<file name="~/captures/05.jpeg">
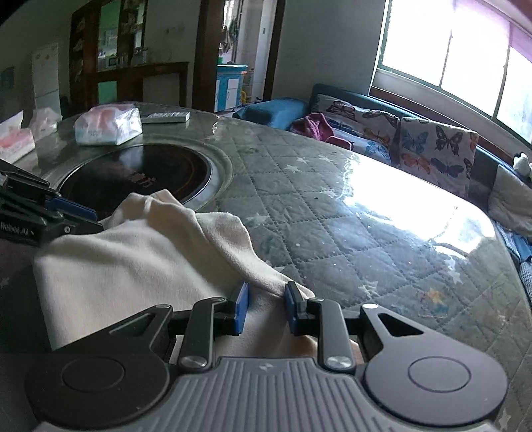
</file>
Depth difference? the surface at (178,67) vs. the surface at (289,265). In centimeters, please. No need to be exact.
174 cm
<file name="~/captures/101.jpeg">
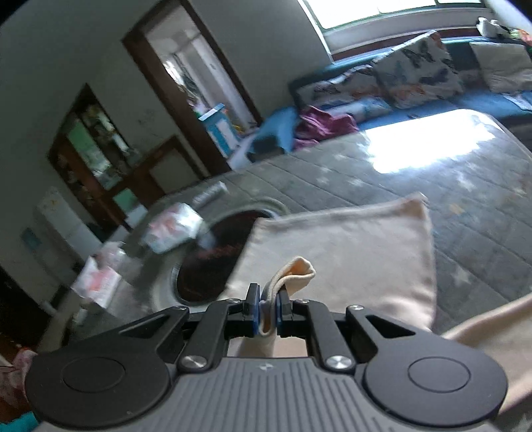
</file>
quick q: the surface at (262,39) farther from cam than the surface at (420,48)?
Yes
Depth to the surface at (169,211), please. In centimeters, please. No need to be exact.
57 cm
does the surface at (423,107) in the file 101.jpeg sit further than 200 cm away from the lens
No
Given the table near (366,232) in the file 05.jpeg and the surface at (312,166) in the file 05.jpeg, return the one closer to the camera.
The table near (366,232) in the file 05.jpeg
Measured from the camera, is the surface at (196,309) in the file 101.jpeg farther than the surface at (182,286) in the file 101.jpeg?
No
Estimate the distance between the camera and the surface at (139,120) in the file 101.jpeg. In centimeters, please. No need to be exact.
233 cm
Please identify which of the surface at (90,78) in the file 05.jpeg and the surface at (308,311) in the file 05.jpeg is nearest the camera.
The surface at (308,311) in the file 05.jpeg
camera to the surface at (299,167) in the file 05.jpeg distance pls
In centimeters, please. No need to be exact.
37 cm
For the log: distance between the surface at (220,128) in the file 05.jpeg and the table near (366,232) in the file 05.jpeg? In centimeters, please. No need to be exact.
38 cm
